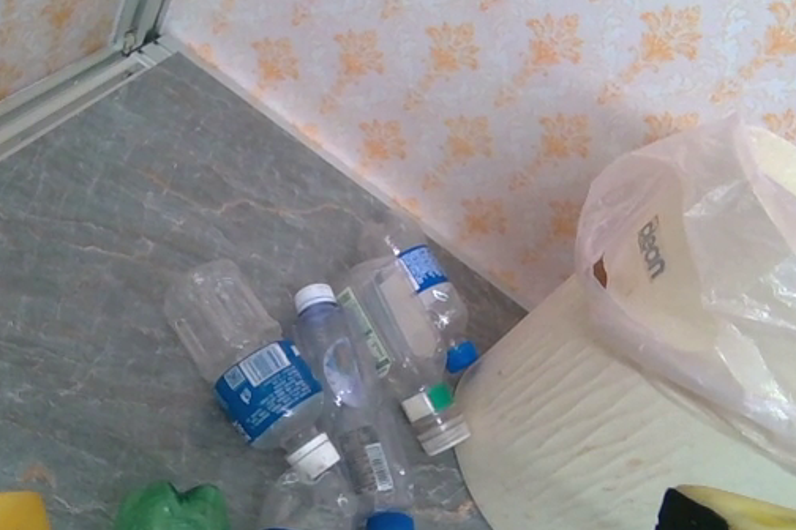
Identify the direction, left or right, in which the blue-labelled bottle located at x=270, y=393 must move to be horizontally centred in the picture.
right
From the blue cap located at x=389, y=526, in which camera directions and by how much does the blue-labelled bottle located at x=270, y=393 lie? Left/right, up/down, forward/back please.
7.7 cm to the left / 8.9 cm up / 0.9 cm back
